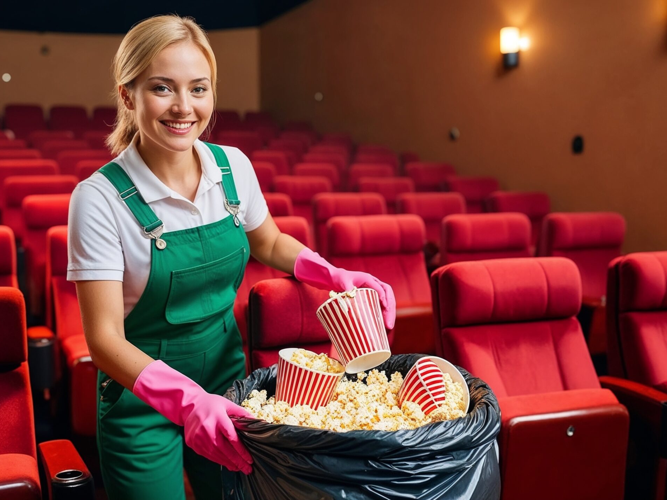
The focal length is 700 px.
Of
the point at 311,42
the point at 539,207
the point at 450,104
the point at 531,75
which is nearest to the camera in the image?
the point at 539,207

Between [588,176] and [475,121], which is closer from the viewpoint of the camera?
[588,176]

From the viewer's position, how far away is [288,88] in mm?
8155

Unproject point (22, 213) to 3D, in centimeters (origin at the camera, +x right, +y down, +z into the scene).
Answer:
(-127, -15, 281)

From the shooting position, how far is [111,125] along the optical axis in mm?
1098

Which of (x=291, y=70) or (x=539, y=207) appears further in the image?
(x=291, y=70)

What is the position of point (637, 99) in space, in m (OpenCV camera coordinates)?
(1.52, -0.75, 3.62)

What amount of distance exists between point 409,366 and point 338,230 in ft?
4.86

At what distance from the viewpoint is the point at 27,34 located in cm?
788

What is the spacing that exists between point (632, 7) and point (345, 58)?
11.8 ft

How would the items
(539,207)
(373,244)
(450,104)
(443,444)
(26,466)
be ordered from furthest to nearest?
(450,104), (539,207), (373,244), (26,466), (443,444)

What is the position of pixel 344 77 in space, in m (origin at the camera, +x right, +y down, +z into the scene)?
(0.10, -1.71, 6.96)

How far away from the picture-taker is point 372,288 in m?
1.11

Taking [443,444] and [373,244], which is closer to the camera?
[443,444]

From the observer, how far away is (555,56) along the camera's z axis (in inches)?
165

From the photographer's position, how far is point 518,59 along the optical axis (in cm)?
455

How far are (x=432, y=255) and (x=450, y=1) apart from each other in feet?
9.85

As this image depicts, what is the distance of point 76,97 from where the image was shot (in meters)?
8.16

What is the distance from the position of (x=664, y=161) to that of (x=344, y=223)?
1.81 meters

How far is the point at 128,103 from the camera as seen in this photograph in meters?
1.05

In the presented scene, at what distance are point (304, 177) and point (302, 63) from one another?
13.8ft

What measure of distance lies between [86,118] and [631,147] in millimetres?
5266

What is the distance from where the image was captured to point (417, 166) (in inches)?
181
